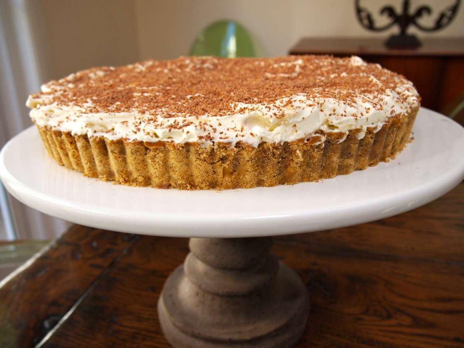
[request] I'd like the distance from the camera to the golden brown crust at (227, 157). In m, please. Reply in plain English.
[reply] The distance between the lens and the golden brown crust at (227, 157) is 0.391 meters.
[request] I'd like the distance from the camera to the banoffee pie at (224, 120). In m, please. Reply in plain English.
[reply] The distance between the lens and the banoffee pie at (224, 120) is 0.389 meters.
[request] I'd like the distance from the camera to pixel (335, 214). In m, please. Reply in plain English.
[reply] The distance between the lens and pixel (335, 214) is 0.349 meters.
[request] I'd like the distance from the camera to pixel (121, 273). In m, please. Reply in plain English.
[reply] The distance between the lens and pixel (121, 273) is 0.544 meters.
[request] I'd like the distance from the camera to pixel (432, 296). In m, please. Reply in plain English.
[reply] The distance between the lens and pixel (432, 296) is 0.488 meters.
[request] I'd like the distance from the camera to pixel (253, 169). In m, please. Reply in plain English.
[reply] The distance between the lens and pixel (253, 169) is 0.395 meters.
